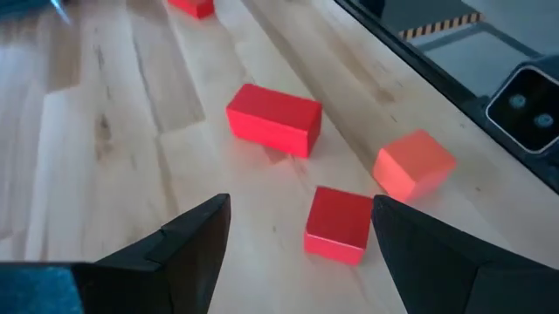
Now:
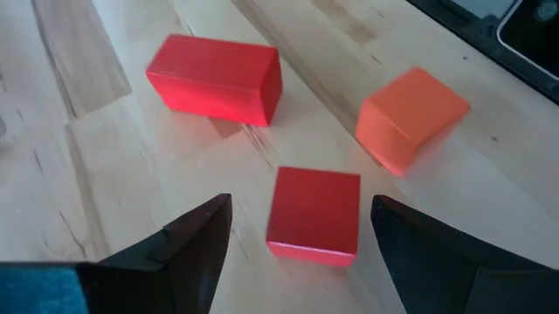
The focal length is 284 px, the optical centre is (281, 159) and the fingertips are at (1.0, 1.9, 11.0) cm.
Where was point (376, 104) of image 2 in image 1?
[389, 152]
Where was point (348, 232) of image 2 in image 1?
[361, 233]
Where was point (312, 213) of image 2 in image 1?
[338, 219]
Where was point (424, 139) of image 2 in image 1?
[421, 181]
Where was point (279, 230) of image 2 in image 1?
[314, 227]
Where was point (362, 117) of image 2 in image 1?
[378, 160]
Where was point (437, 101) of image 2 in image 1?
[432, 155]
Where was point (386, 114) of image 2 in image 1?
[396, 160]
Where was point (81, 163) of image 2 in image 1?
[166, 167]
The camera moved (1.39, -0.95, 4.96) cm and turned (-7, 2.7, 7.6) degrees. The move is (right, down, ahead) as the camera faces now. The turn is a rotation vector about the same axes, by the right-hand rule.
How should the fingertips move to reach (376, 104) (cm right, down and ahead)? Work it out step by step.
Same point in image 1: (389, 152)
Lens distortion: small
With the camera's turn undone = (389, 152) rotated by (7, -2.7, -7.6) degrees = (371, 104)
Parallax in x = 371 − 376 = -5 px, too small to triangulate
Depth by eye ≈ 11.4 cm
Right of the camera = (x − centre x) × depth ÷ focal length = (376 − 281) × 11.4 ÷ 284 = 3.8 cm
Down from the camera = (y − centre y) × depth ÷ focal length = (104 − 159) × 11.4 ÷ 284 = -2.2 cm
Offset = (right, down, depth) − fingertips = (3.8, -2.2, 11.4) − (1.0, 1.9, 11.0) = (2.8, -4.1, 0.4) cm
If I closed now, would that point be between the fingertips? no
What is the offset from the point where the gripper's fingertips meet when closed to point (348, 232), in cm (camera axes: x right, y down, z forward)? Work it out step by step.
Same point in image 1: (361, 233)
Lens distortion: small
With the camera's turn undone = (361, 233) rotated by (7, -2.7, -7.6) degrees = (352, 186)
Parallax in y = 186 − 232 = -46 px
Pixels from centre = 186 − 159 = 27 px
Depth = (focal length × move down − pixels from centre × move ahead) ÷ parallax = (284 × (-0.95) − 27 × 4.96) ÷ (-46) = (-269.8 − 133.92) ÷ (-46) = -403.72 ÷ (-46) = 8.8 cm
Right of the camera = (x − centre x) × depth ÷ focal length = (348 − 281) × 8.8 ÷ 284 = 2.1 cm
Down from the camera = (y − centre y) × depth ÷ focal length = (232 − 159) × 8.8 ÷ 284 = 2.3 cm
Offset = (right, down, depth) − fingertips = (2.1, 2.3, 8.8) − (1.0, 1.9, 11.0) = (1.1, 0.4, -2.2) cm
If I closed now, would that point be between the fingertips? yes
